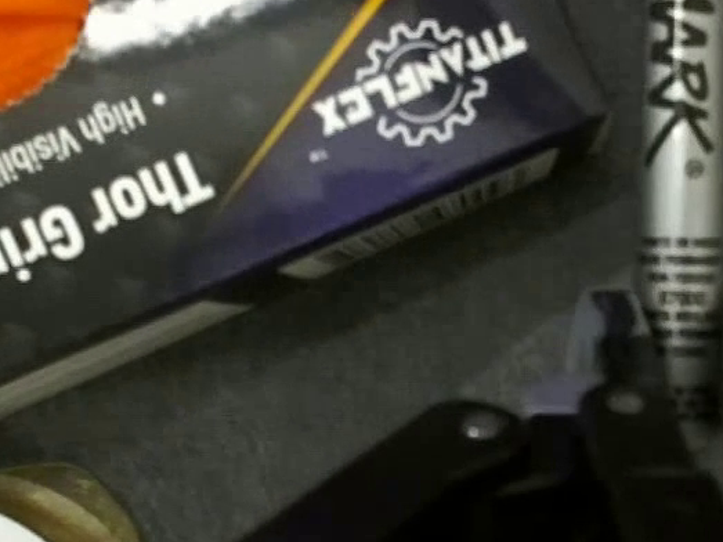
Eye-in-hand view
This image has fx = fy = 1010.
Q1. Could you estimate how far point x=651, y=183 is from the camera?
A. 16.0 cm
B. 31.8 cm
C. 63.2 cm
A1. A. 16.0 cm

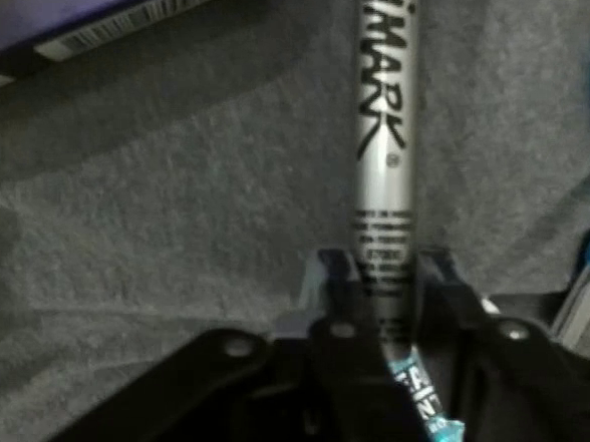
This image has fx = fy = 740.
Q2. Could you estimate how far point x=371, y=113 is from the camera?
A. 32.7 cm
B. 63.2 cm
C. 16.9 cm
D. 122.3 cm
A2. C. 16.9 cm

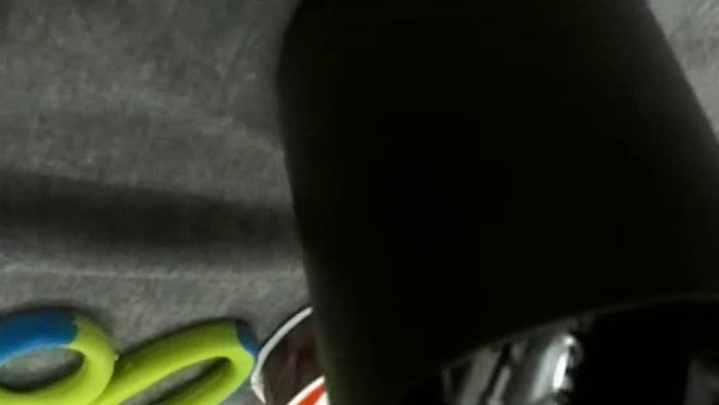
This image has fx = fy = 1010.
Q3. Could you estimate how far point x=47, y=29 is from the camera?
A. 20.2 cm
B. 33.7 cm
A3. A. 20.2 cm

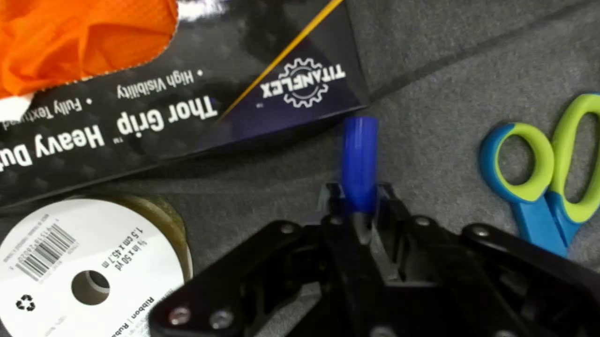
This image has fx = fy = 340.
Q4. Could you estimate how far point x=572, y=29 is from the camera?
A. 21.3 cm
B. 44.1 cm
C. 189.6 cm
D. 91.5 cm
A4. A. 21.3 cm

